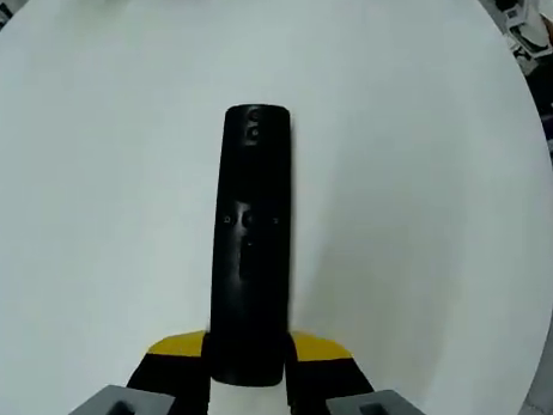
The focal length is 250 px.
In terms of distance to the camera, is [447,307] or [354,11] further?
[354,11]

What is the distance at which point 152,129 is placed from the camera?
148 mm

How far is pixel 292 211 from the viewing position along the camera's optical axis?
5.54 inches

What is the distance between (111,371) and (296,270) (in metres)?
0.139

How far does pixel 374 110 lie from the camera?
0.518 ft

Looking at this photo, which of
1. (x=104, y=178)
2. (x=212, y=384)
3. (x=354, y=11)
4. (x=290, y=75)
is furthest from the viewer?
(x=354, y=11)

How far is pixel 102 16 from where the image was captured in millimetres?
179

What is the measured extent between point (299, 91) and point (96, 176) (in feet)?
0.494

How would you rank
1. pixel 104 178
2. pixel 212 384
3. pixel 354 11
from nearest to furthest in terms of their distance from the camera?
pixel 212 384 < pixel 104 178 < pixel 354 11

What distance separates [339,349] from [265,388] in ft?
0.217

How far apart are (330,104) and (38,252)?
0.788ft

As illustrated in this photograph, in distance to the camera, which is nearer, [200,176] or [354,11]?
[200,176]

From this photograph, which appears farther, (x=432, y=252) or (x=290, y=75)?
(x=290, y=75)

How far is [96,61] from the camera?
0.161 metres

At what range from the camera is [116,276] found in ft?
0.418

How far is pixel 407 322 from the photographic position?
5.13 inches

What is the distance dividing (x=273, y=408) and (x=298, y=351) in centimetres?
7.1

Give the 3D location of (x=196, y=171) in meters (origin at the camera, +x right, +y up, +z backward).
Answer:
(-0.047, 0.021, -0.143)

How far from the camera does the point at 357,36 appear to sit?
175 mm

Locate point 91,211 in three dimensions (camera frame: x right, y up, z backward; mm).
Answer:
(-121, -3, -134)

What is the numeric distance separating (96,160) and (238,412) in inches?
7.49

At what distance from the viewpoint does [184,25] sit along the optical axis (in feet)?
0.559

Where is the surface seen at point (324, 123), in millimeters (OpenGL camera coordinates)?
(32, 53, -153)
